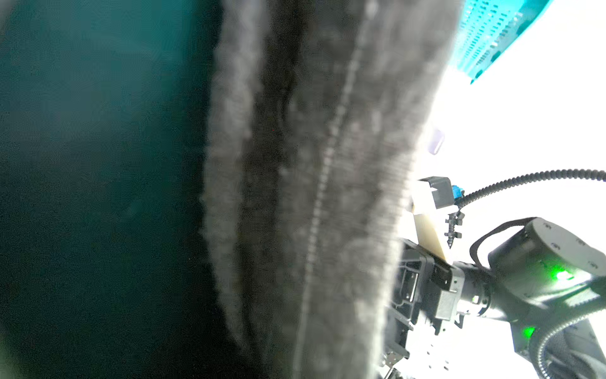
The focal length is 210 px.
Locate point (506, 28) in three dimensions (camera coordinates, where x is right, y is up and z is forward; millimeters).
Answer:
(306, 217, 313)

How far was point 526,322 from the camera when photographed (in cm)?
21.4

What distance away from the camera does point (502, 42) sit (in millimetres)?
342

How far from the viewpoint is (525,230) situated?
227 mm

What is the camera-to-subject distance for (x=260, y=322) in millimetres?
61

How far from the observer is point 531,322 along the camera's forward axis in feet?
0.694

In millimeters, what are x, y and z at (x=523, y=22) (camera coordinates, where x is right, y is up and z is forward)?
(308, 209, 291)

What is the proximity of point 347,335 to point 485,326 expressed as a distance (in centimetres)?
29.4

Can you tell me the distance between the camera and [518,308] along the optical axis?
0.705ft

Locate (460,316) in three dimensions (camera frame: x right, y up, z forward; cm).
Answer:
(17.7, -13.4, 23.3)

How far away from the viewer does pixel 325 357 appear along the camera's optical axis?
0.050 m

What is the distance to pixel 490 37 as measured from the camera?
34.7 centimetres

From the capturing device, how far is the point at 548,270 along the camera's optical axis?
0.194m
